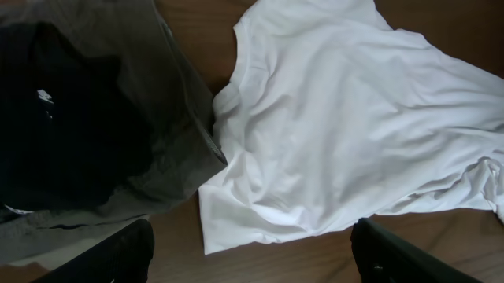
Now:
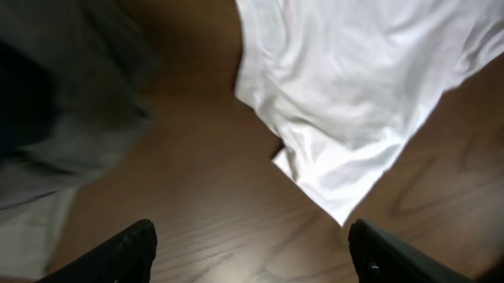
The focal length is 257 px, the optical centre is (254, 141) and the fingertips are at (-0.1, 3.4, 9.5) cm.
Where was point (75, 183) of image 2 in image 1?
[160, 209]
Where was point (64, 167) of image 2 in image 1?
[153, 196]
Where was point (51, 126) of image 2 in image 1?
[151, 162]
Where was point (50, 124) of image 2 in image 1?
[149, 161]
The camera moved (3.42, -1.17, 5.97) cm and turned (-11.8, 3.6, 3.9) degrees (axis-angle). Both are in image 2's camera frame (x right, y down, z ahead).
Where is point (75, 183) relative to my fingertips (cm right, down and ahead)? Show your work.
Match in image 1: (160, 209)
Lens distortion: small
Corrected for the turn = (160, 209) rotated by (11.8, -3.6, -3.9) degrees = (148, 162)
Shift in x = 148 − 75 = 73 px
Pixels from centre = 148 − 254 = -106 px
Depth = (focal length × move right − pixels from centre × move ahead) / shift = (257 × 3.42 − (-106) × 5.97) / 73 = (878.94 − (-632.82)) / 73 = 1511.76 / 73 = 20.7 cm
Right of the camera ≈ -14.6 cm
Down from the camera ≈ 3.4 cm
Offset = (right, down, depth) − fingertips = (-14.6, 3.4, 20.7) − (-0.1, 3.4, 9.5) = (-14.5, 0.0, 11.2) cm
Between the fingers? no
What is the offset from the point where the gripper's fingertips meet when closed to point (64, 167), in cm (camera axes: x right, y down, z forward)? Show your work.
Match in image 1: (153, 196)
Lens distortion: small
Corrected for the turn = (153, 196) rotated by (11.8, -3.6, -3.9) degrees = (139, 150)
Shift in x = 139 − 64 = 75 px
Pixels from centre = 139 − 254 = -115 px
Depth = (focal length × move right − pixels from centre × move ahead) / shift = (257 × 3.42 − (-115) × 5.97) / 75 = (878.94 − (-686.55)) / 75 = 1565.49 / 75 = 20.9 cm
Right of the camera ≈ -15.7 cm
Down from the camera ≈ 2.1 cm
Offset = (right, down, depth) − fingertips = (-15.7, 2.1, 20.9) − (-0.1, 3.4, 9.5) = (-15.6, -1.3, 11.4) cm
Between the fingers? no
